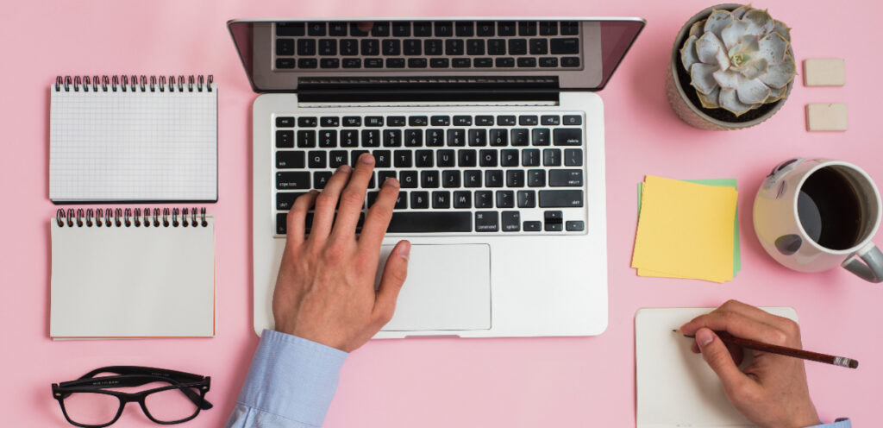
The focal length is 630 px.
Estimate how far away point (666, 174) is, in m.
0.58
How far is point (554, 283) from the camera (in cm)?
54.9
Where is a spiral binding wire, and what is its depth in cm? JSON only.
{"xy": [134, 83], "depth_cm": 57.4}
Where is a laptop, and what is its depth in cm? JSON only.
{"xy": [447, 159], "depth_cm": 54.8}
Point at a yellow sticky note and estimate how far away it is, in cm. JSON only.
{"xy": [685, 229], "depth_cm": 57.0}
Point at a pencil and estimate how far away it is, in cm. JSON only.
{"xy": [783, 349], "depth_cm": 50.4}
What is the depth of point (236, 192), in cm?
57.2
